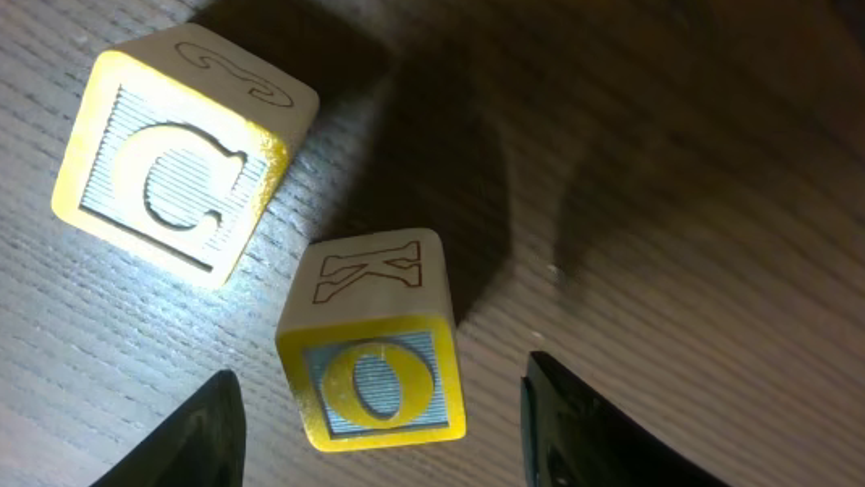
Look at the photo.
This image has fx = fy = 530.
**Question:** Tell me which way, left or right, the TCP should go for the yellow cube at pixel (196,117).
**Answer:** left

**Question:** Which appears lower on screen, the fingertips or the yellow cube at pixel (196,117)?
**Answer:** the fingertips

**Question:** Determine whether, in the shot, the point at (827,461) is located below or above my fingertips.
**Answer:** below

